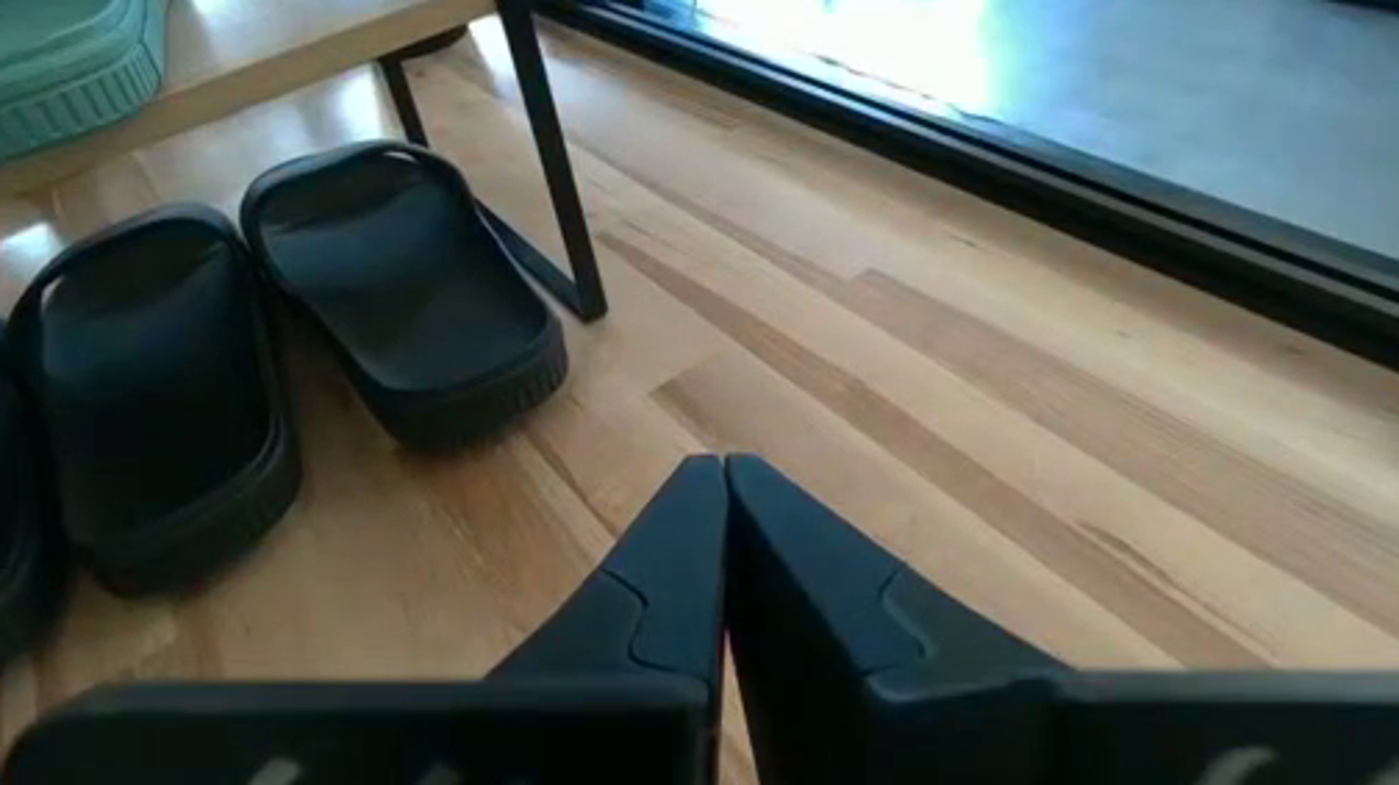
**Not the length, the width: how wide is the black slides at pixel column 159, row 378? Tell me briefly.**
That'd be about 8.7 cm.

**How much distance separates the camera from the black slides at pixel column 159, row 378? Tell me briefly.**
35.1 cm, roughly.

